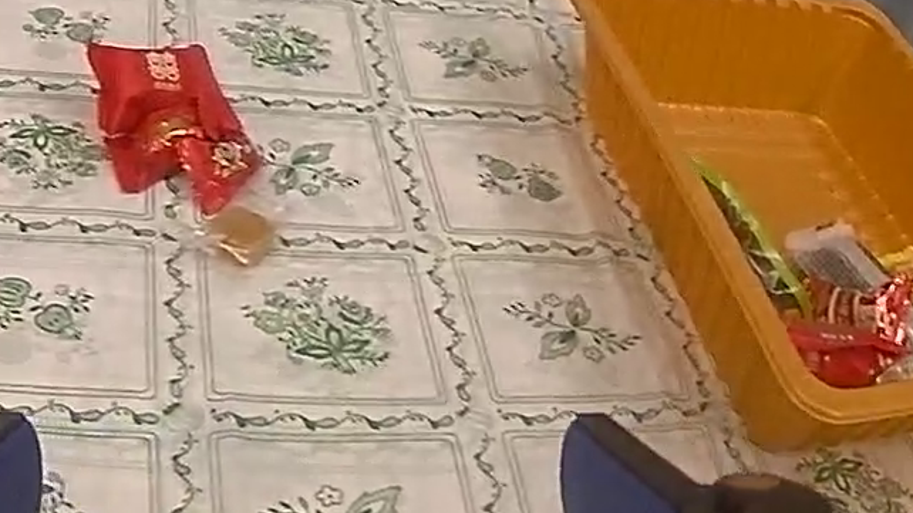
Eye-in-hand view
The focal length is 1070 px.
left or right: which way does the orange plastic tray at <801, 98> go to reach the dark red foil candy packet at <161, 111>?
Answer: left
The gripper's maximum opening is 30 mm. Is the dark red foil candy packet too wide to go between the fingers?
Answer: Yes.
